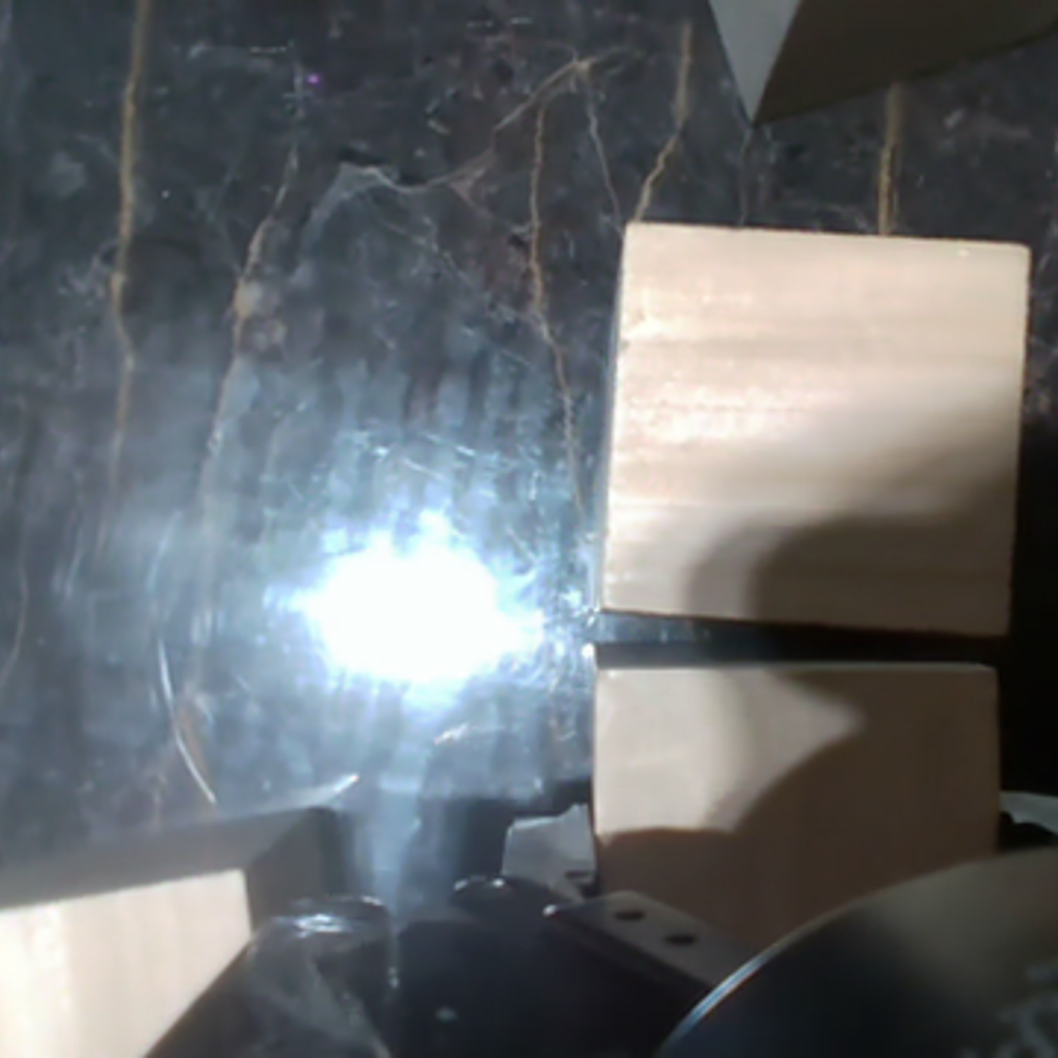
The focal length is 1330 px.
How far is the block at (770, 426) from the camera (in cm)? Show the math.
Actual size ~ 6.1 cm
Edge pixels: (611, 417), (1019, 442)
Size in pixels = sqrt((1019 - 611)**2 + (442 - 417)**2) = 409 px
Depth = focal length * actual size / size in pixels = 1330 * 6.1 / 409 = 19.8 cm
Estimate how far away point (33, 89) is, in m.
0.260
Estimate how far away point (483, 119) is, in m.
0.259
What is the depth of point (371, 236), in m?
0.258
